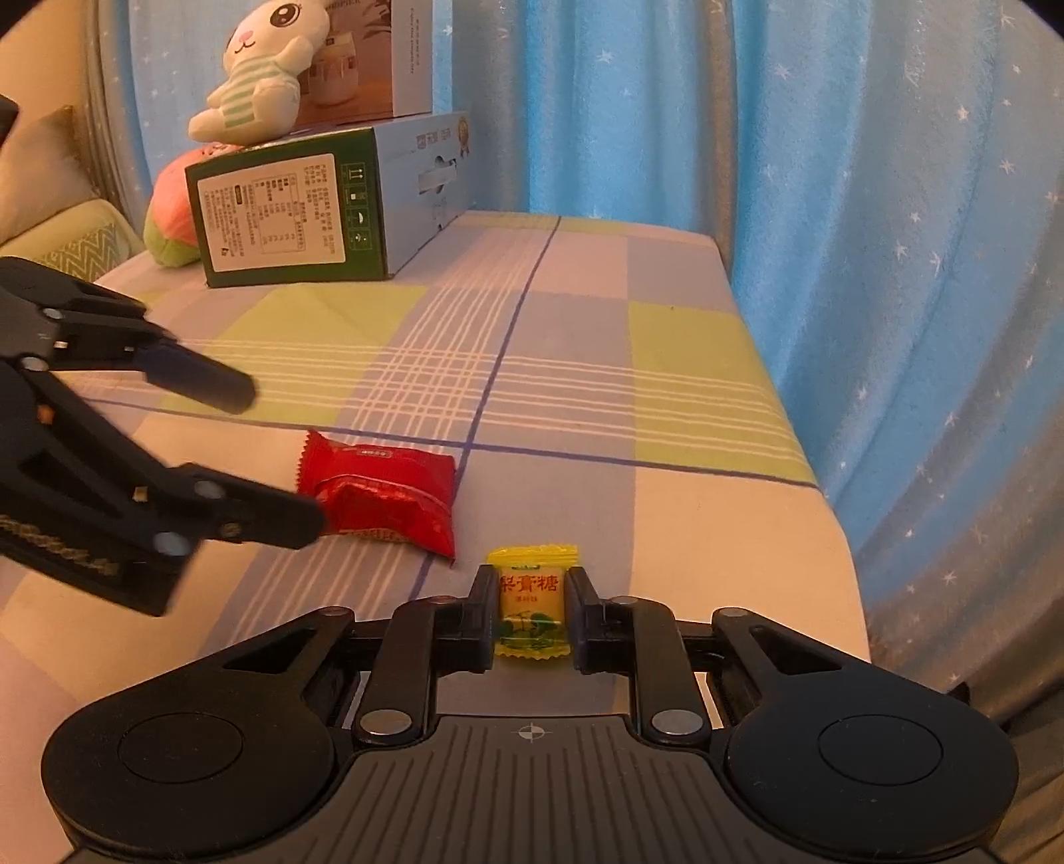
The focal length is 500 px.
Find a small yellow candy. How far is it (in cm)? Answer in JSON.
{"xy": [532, 601], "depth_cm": 13.0}
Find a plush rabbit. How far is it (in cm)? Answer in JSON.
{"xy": [255, 72], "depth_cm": 28.0}
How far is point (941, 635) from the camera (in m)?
0.66
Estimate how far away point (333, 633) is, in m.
0.08
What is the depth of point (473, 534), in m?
0.19
